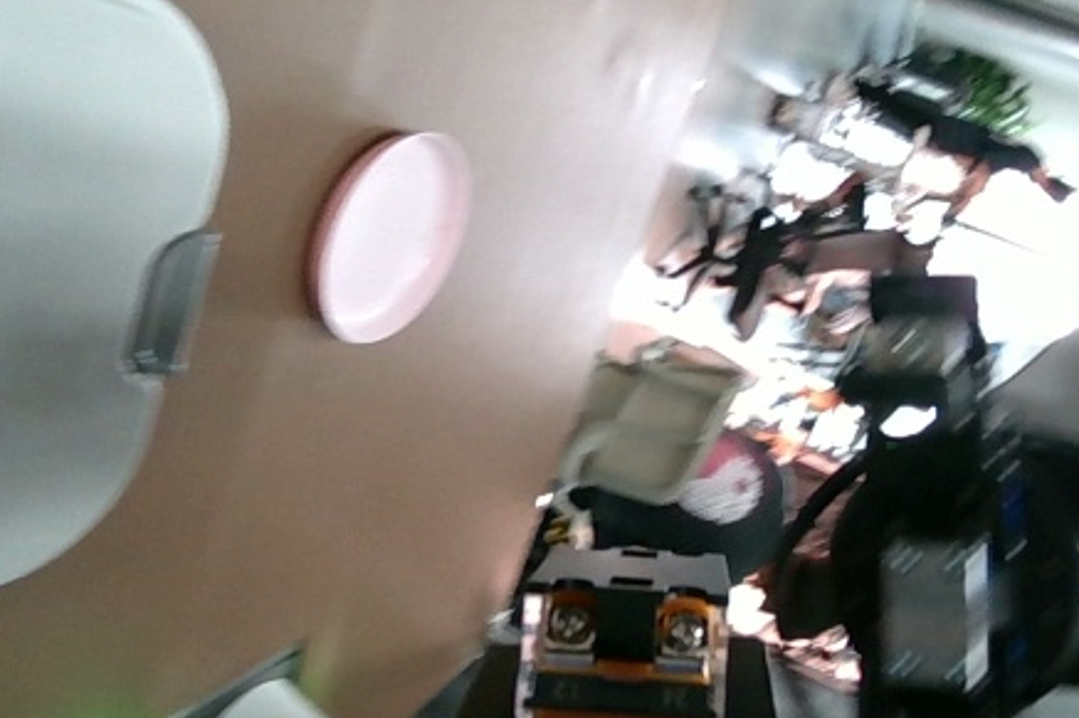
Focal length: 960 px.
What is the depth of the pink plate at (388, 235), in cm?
79.6
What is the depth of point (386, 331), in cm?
83.3
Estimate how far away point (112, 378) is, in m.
0.38
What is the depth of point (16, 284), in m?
0.32
